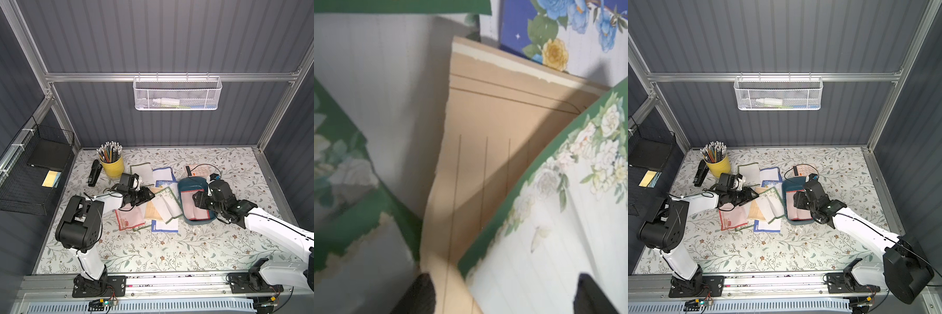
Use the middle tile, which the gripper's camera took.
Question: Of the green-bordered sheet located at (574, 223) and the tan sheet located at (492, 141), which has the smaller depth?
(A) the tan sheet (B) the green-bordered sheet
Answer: (A)

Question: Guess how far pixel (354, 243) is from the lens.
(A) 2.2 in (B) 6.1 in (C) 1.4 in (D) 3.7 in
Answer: (D)

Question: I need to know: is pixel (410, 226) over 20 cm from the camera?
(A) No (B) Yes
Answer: (A)

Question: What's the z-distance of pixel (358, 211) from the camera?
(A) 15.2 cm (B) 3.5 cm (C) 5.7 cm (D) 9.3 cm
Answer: (D)

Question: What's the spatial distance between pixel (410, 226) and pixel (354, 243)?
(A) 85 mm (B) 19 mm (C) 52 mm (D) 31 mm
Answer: (B)

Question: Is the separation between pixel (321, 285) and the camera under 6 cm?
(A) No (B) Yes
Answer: (A)

